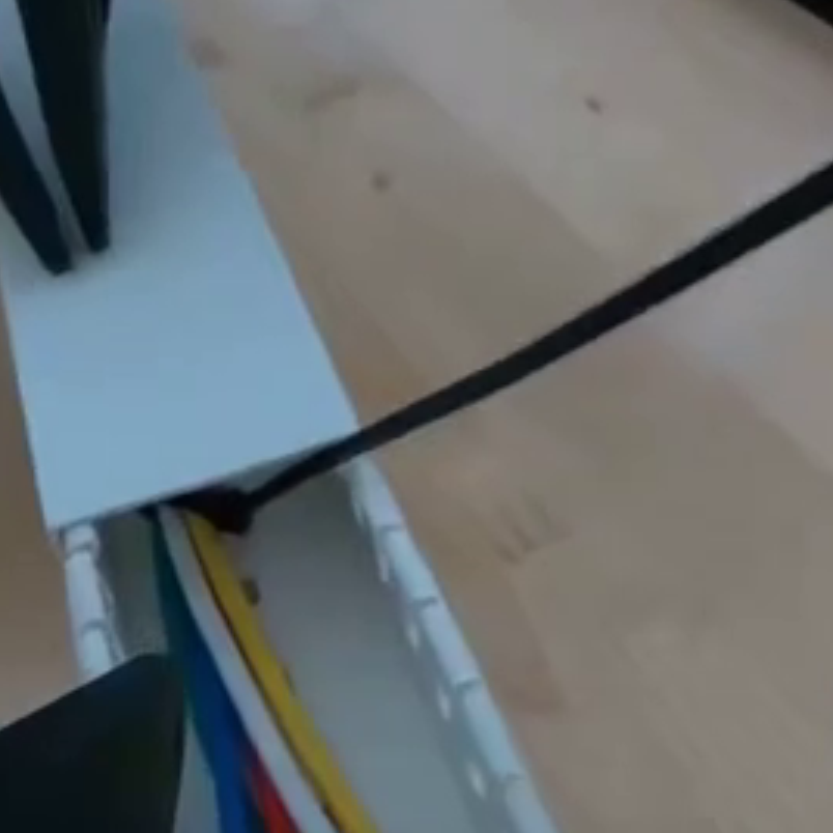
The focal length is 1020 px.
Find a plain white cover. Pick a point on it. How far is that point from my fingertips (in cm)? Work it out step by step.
Where the fingertips would meet: at (517, 710), depth ≈ 10.9 cm
Plain white cover: at (169, 349), depth ≈ 18.6 cm
Ahead = object depth - fingertip depth = 18.6 - 10.9 = 7.7 cm
Right of the fingertips ≈ -5.6 cm
Down from the fingertips ≈ -5.3 cm
Straight-line distance = √(ahead² + right² + down²) = √(7.7² + (-5.6)² + (-5.3)²) = 10.9 cm
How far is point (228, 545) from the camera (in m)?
0.207
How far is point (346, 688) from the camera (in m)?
0.187
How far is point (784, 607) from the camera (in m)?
0.195
